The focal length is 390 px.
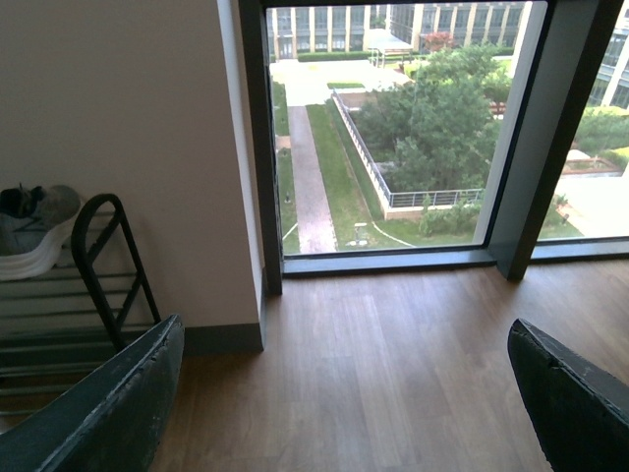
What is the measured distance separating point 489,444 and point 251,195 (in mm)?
775

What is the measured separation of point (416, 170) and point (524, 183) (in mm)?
308

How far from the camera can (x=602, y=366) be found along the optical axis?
1016mm

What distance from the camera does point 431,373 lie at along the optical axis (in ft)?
3.308

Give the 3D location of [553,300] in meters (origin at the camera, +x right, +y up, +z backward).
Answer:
(0.750, -0.187, -1.218)

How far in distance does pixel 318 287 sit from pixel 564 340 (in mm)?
723

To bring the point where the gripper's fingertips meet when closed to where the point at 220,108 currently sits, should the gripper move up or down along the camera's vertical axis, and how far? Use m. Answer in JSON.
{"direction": "up", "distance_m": 0.253}

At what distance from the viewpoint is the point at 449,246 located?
1358 mm

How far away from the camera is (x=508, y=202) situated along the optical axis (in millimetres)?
1206

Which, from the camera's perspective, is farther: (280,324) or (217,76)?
(280,324)

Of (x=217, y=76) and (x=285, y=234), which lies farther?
(x=285, y=234)

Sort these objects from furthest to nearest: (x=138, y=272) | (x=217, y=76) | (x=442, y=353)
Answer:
(x=442, y=353), (x=138, y=272), (x=217, y=76)

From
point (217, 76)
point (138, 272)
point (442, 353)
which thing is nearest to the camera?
point (217, 76)

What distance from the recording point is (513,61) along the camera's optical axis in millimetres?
1006

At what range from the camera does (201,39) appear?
62.1cm

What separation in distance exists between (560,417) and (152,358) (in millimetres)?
86

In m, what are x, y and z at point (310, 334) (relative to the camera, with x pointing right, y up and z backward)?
(-0.014, -0.267, -1.112)

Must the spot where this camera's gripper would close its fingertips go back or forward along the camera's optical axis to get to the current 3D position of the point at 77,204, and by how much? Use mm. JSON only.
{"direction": "forward", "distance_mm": 596}

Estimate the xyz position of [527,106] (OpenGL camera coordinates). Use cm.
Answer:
(58.1, 36.7, -106.1)

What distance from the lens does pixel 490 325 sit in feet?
3.733

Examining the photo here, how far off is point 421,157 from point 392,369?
0.607m

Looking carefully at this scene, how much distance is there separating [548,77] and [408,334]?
0.760 meters

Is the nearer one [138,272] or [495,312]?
[138,272]

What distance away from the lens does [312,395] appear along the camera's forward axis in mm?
950

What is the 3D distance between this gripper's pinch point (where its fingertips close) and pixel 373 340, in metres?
1.039

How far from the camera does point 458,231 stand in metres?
1.322

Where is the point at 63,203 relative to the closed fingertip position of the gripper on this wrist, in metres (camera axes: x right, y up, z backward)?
(-0.446, 0.088, -0.575)
